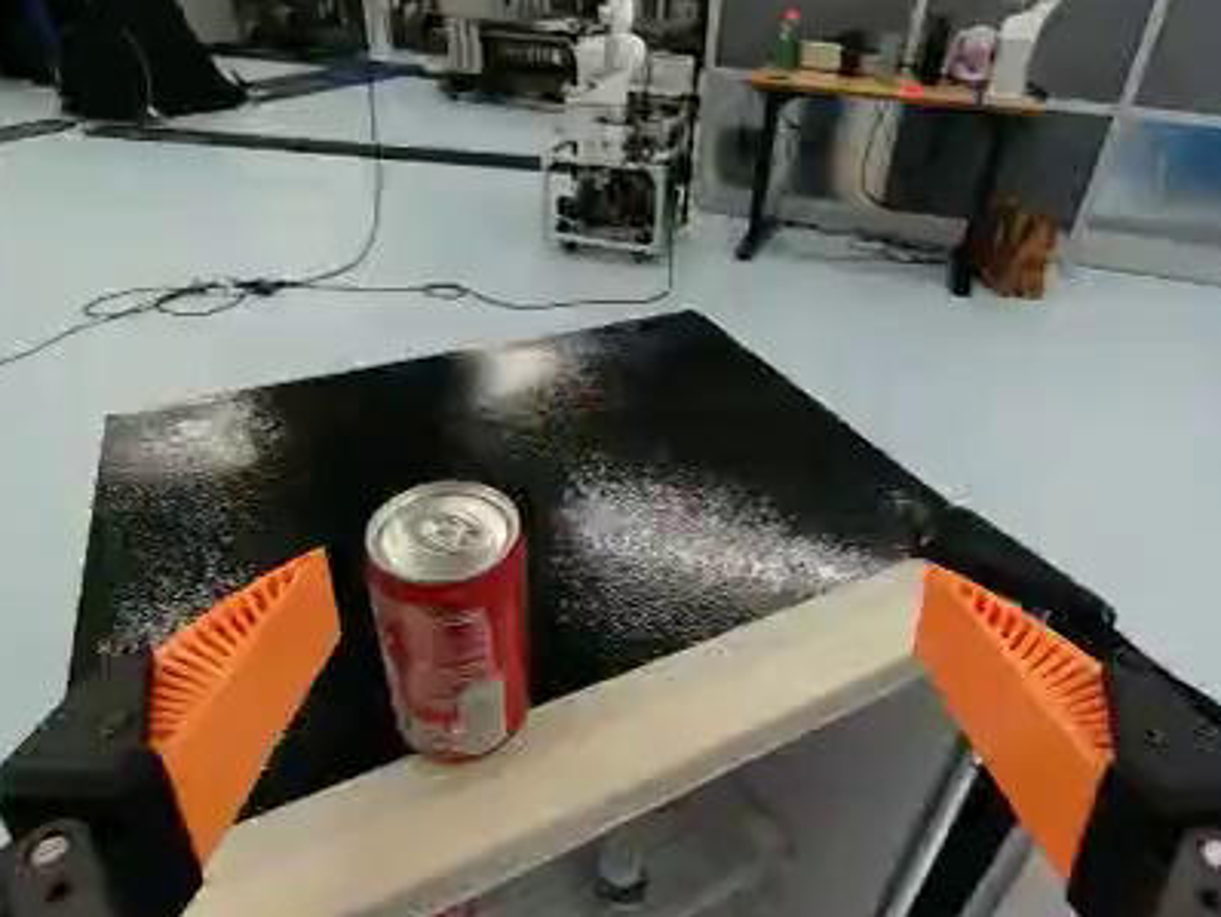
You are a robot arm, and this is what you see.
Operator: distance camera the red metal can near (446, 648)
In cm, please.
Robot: It's about 26.4 centimetres away.
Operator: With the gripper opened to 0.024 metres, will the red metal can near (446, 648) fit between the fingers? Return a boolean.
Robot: False
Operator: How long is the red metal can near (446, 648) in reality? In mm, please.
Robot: 113 millimetres, roughly.
